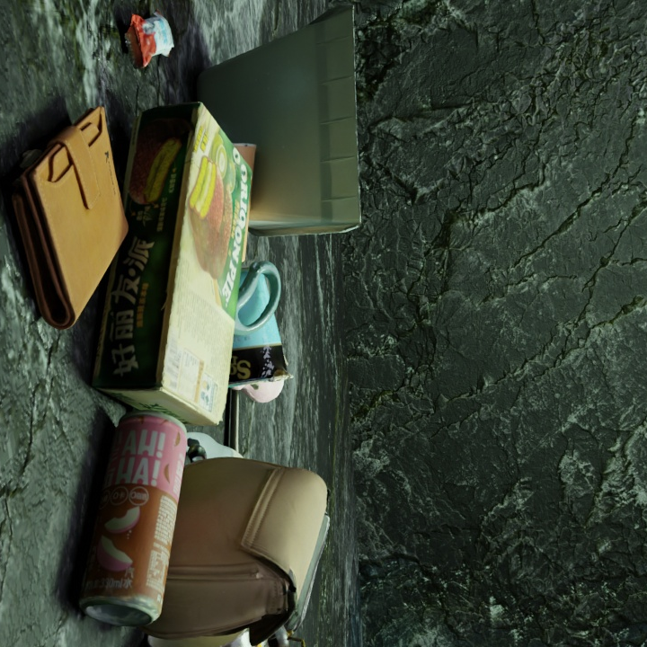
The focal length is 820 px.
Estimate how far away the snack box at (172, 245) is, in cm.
66.9
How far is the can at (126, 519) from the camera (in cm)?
60.1
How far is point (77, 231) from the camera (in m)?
0.533
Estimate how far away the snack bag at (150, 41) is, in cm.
72.6
